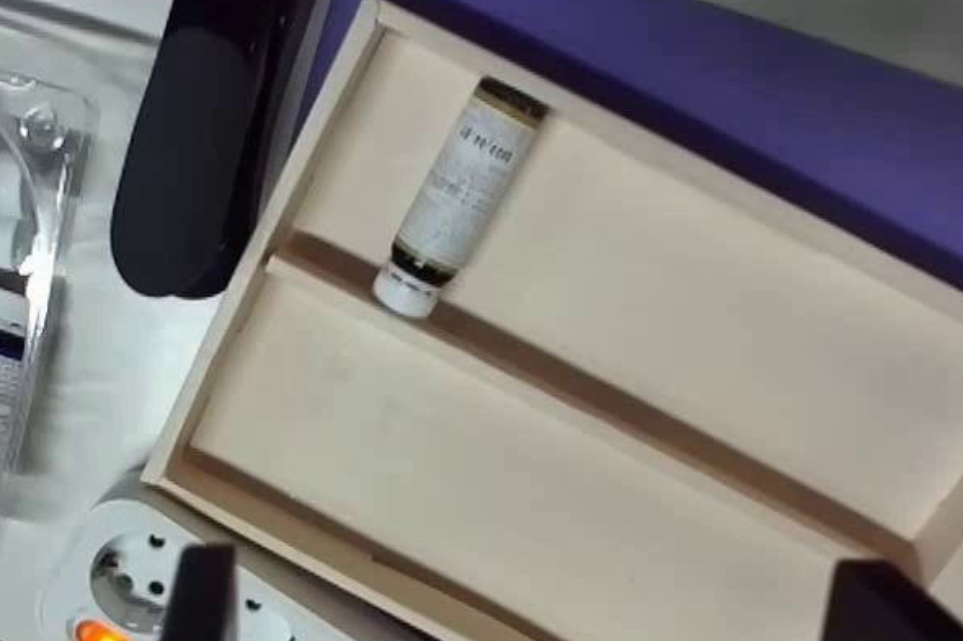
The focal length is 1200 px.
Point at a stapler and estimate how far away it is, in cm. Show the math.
Position in the image: (209, 103)
Endpoints: (149, 78), (270, 107)
Apparent span = sqrt((270 - 149)^2 + (107 - 78)^2) = 124 px
Real span ≈ 3.7 cm
Distance from the camera = focal length * real span / apparent span = 1200 * 3.7 / 124 = 35.8 cm
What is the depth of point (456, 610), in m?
0.435
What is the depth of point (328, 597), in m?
0.431
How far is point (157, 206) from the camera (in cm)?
36.7
